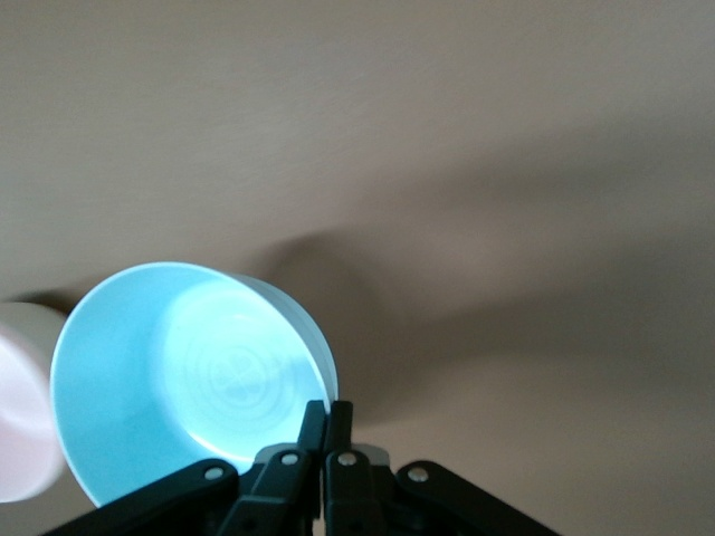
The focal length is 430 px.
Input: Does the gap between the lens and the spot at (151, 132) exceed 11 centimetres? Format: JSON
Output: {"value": true}
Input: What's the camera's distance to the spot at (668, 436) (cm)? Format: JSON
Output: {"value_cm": 23.9}
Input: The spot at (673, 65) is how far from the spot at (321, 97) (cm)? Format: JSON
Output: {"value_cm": 16.4}
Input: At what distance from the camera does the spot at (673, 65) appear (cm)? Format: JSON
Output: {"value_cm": 19.4}
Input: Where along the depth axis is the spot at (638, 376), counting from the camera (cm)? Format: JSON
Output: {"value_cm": 23.3}
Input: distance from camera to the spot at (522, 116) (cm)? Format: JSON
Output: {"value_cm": 21.0}
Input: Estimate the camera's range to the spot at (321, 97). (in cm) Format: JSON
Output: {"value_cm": 22.2}
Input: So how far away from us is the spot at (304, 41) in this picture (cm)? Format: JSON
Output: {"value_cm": 21.6}
